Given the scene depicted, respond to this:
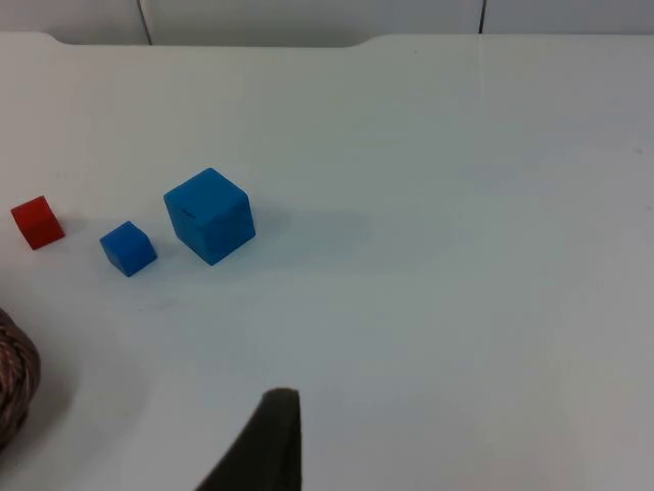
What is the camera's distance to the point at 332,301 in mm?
483

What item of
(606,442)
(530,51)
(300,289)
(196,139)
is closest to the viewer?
(606,442)

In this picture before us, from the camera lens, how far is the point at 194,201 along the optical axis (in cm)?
49.3

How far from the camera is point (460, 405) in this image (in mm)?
419

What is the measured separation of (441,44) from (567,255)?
0.330m

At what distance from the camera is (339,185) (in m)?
0.570

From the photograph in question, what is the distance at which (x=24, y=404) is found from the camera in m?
0.380

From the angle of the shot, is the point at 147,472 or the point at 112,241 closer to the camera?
the point at 147,472

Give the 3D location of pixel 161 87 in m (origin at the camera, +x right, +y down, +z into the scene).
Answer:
(-0.179, -0.192, 0.685)

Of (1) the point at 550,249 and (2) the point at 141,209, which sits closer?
(1) the point at 550,249

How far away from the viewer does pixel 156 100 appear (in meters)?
0.670

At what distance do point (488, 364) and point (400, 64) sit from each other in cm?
38.8

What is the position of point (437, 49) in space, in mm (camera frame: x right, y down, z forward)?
(127, -242, 709)

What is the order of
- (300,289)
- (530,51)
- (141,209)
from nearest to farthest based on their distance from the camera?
(300,289) < (141,209) < (530,51)

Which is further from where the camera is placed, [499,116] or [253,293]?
[499,116]

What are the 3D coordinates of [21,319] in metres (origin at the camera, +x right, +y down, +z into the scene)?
(-0.235, 0.044, 0.486)

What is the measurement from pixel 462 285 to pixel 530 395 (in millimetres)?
101

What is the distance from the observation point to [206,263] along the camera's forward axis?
51.5cm

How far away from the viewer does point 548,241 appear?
51.2 cm

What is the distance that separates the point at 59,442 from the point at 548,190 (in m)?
0.435

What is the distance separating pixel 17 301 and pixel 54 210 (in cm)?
10.3

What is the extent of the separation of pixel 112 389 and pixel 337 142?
1.025ft

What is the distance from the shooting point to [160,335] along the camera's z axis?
470mm
